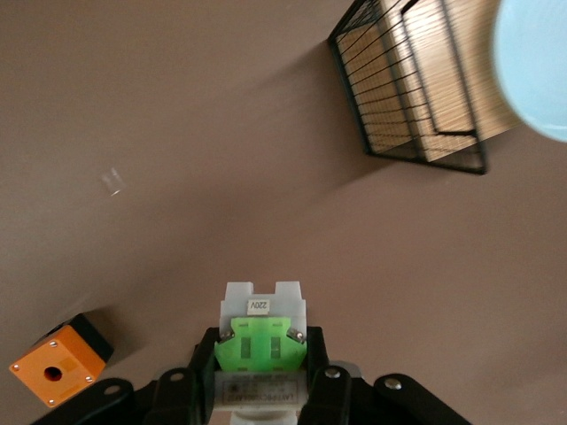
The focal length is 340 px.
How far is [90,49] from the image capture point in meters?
0.41

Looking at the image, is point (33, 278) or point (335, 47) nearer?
point (335, 47)

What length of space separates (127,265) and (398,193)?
390mm

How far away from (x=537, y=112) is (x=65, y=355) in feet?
1.89

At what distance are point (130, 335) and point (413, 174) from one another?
466 millimetres

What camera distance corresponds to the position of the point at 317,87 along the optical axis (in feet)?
1.45

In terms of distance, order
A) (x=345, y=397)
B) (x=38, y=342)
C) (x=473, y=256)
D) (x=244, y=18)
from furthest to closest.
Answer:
(x=473, y=256) > (x=38, y=342) > (x=244, y=18) > (x=345, y=397)

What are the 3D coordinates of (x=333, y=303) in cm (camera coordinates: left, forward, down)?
(-7.1, 51.6, 13.1)

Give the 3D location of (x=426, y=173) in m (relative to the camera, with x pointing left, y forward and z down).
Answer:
(-0.198, 0.482, -0.061)

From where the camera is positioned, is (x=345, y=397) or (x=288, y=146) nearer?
(x=345, y=397)

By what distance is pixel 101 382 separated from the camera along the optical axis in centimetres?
10.9

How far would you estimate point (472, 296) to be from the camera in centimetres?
53.7

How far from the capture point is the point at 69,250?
45.8 cm

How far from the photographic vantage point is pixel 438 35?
0.29 meters

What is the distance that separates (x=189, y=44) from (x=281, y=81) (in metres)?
0.12

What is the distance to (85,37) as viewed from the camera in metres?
0.40

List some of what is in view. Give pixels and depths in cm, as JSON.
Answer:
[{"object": "red button", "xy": [53, 374], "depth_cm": 44.2}]

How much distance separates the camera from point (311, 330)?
15.3 centimetres
